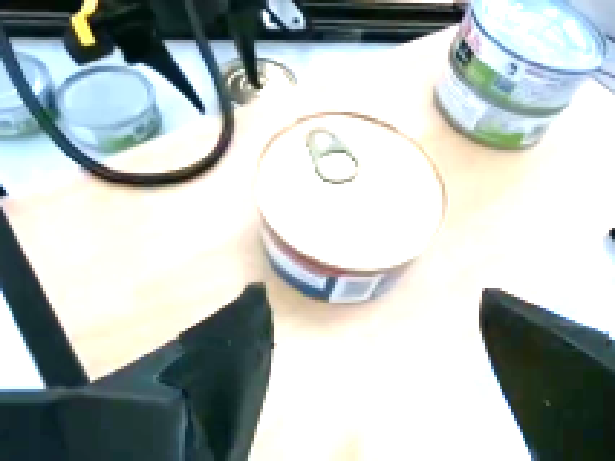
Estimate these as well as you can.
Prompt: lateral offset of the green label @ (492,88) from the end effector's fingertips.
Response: 7.5 centimeters right

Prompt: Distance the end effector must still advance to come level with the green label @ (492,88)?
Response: roughly 15.7 centimeters

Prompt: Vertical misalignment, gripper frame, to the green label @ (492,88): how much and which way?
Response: 5.1 centimeters up

